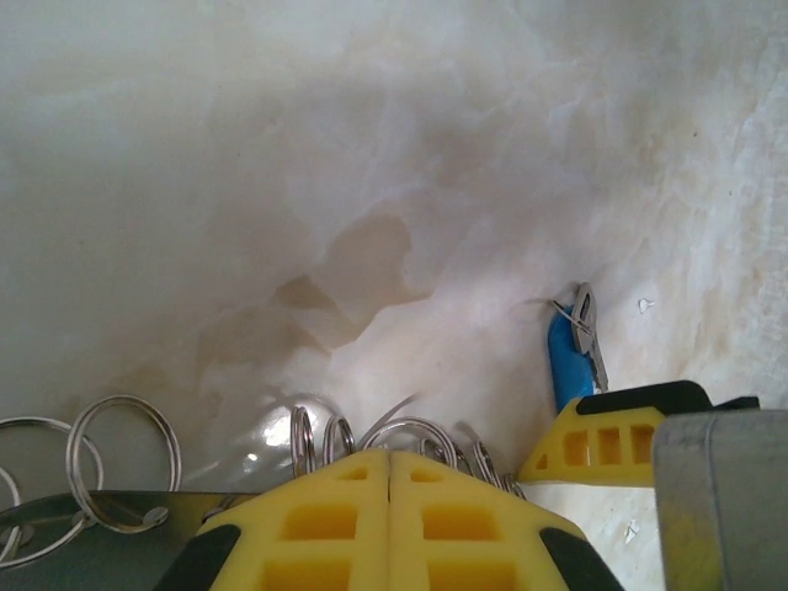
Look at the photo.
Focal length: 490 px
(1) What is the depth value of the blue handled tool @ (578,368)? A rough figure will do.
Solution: Roughly 18 centimeters from the viewpoint.
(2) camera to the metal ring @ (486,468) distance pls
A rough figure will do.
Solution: Somewhere near 15 centimeters.
